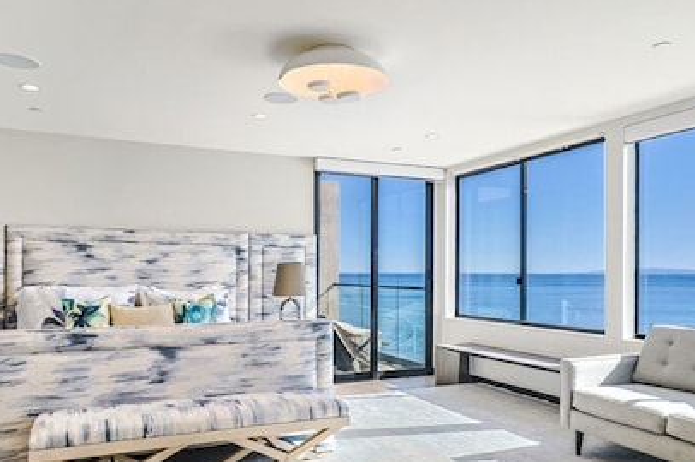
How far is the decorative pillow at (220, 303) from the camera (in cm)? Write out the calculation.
Opposite edges: (222, 287), (222, 323)
Physical size ≈ 32.1 cm
Apparent size = 323 − 287 = 36 px
Focal length ≈ 580 px
Distance = focal length × physical size ÷ apparent size = 580 × 32.1 ÷ 36 = 517.2 cm
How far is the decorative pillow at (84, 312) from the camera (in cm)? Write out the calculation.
Opposite edges: (63, 313), (109, 312)
Physical size ≈ 33.5 cm
Apparent size = √((109 − 63)² + (313 − 312)²) = 46 px
Distance = focal length × physical size ÷ apparent size = 580 × 33.5 ÷ 46 = 422.4 cm
